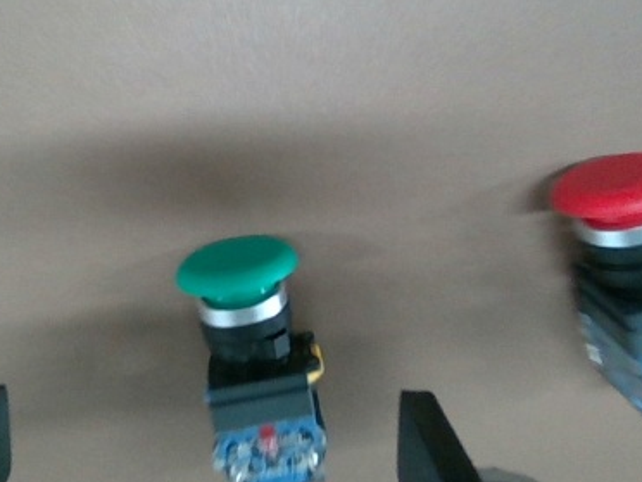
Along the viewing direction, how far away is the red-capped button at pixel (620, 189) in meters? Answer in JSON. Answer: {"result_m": 0.202}
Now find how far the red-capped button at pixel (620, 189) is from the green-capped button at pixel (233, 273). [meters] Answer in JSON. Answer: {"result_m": 0.121}
